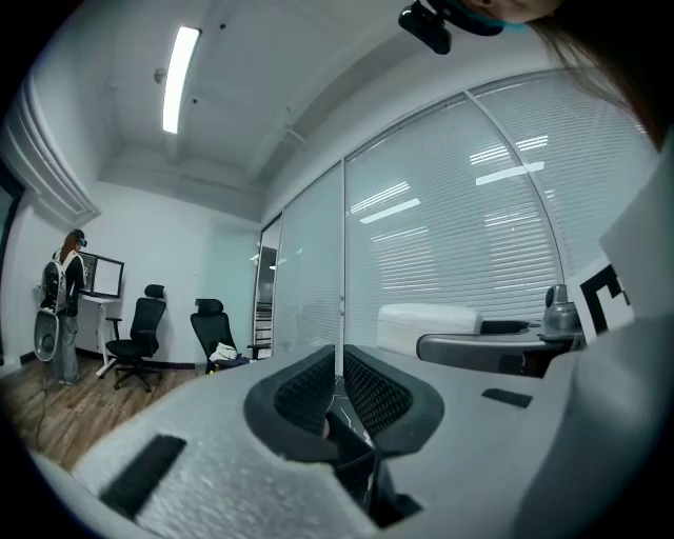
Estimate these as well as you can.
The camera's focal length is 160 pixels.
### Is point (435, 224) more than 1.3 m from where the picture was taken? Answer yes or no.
no

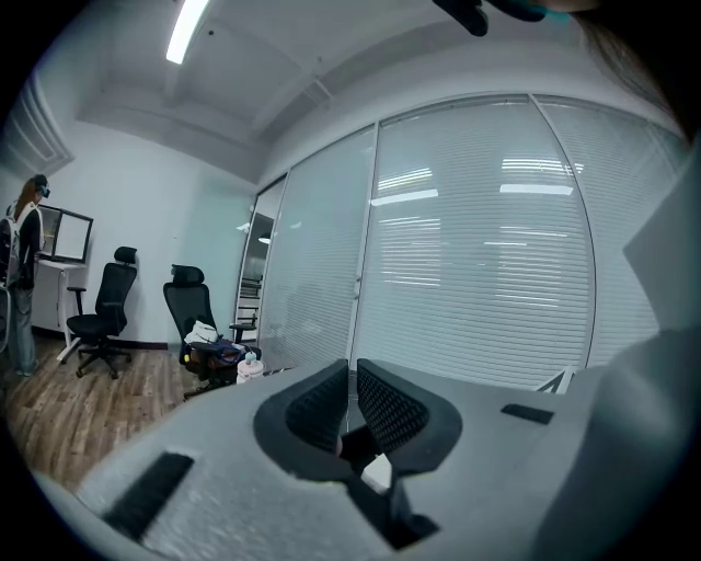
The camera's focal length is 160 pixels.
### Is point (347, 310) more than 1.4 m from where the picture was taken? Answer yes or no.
no

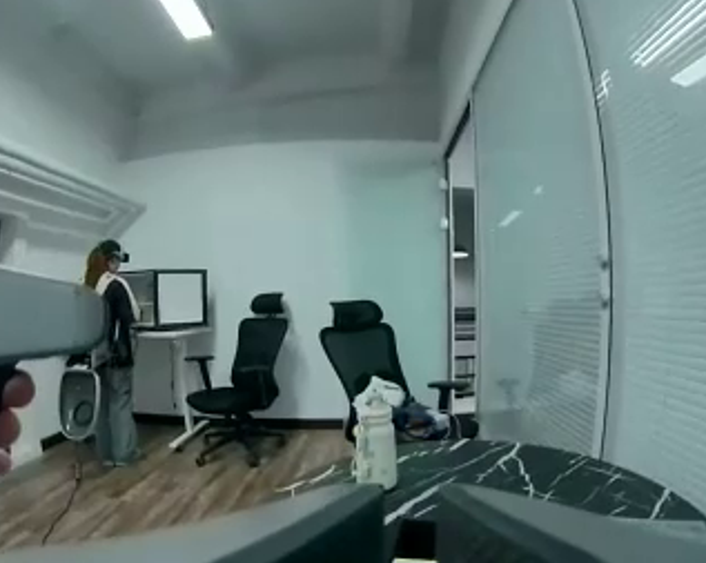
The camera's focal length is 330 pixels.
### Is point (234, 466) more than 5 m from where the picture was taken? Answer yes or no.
no

